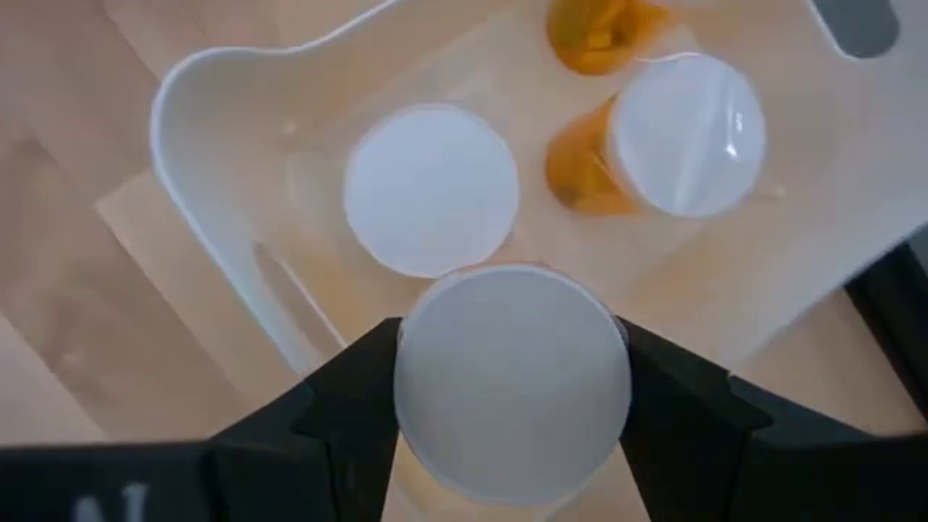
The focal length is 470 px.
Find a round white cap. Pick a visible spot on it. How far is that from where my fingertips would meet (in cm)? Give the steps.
Where the fingertips would meet: pixel (507, 339), depth ≈ 10.9 cm
Round white cap: pixel (688, 135), depth ≈ 12.3 cm
Ahead = object depth - fingertip depth = 12.3 - 10.9 = 1.4 cm
Right of the fingertips ≈ 4.9 cm
Down from the fingertips ≈ -5.1 cm
Total distance = √(ahead² + right² + down²) = √(1.4² + 4.9² + (-5.1)²) = 7.2 cm
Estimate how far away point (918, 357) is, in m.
0.206
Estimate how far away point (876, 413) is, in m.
0.216
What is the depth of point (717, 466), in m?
0.066
